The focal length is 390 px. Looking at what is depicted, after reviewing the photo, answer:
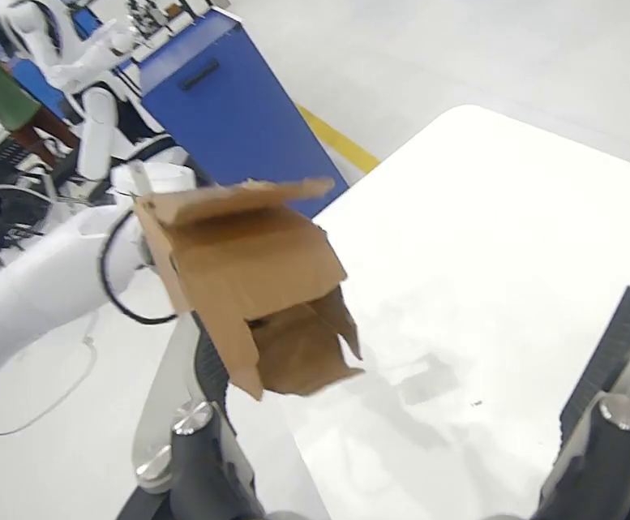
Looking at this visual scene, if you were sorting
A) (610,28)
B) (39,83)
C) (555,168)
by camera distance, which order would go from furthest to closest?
(39,83)
(610,28)
(555,168)

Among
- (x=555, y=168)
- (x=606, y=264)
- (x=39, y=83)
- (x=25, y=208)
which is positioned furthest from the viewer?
(x=39, y=83)

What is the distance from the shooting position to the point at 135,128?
103.00 inches

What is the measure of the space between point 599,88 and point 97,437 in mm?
2601

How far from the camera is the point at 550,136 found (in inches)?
23.17

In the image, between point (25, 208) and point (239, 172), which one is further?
point (25, 208)

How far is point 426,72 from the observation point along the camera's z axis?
230.1 cm

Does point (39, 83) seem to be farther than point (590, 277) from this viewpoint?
Yes

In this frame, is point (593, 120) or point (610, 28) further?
point (610, 28)

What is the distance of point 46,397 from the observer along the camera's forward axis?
2099 millimetres

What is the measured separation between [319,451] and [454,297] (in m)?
0.266

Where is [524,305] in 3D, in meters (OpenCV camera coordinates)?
(0.262, 0.053, 0.443)

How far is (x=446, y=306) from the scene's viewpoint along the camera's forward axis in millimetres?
501

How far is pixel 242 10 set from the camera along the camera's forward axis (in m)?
5.790

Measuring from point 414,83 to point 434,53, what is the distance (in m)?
0.306

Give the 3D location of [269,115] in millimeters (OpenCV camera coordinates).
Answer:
(-146, -528, 1477)

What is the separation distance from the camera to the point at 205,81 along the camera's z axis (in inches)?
53.10

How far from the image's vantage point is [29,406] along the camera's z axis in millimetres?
2128

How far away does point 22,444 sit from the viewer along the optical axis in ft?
6.438

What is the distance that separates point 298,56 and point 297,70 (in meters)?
0.281

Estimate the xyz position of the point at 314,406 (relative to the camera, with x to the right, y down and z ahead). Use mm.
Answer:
(3, 194, 517)

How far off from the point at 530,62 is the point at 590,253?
1.885 meters

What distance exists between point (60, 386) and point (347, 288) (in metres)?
2.087
